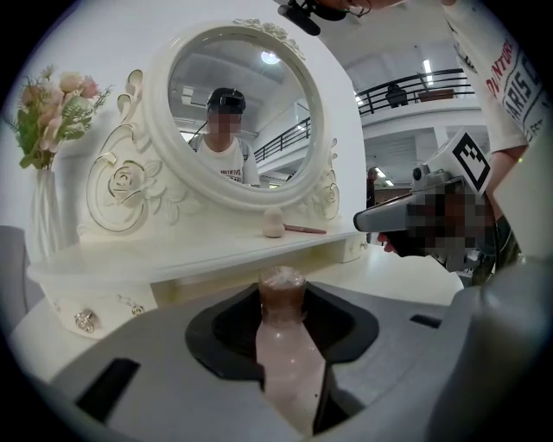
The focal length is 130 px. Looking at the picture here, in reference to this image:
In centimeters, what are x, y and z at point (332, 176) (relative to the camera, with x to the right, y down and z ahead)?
(19.7, -15.7, 44.1)

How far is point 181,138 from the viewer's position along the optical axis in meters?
0.175

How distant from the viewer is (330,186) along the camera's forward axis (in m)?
0.437

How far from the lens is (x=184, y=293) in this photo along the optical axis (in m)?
0.173

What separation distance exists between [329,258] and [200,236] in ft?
1.095

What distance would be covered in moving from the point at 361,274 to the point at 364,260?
10.5 cm

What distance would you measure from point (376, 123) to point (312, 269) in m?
3.541

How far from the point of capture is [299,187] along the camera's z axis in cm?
33.8

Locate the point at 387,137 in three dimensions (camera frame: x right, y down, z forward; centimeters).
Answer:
(245.0, -184.1, 211.1)

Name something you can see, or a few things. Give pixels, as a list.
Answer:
- oval mirror [242, 96]
- container [282, 333]

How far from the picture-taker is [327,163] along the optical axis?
411 mm

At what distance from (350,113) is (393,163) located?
4944mm

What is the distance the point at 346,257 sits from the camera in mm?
330

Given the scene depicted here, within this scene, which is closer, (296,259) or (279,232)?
(279,232)

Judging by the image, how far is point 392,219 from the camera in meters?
0.118

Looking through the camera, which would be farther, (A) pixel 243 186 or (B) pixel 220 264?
(A) pixel 243 186

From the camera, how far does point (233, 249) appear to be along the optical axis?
0.169m

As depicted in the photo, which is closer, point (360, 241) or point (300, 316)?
point (300, 316)
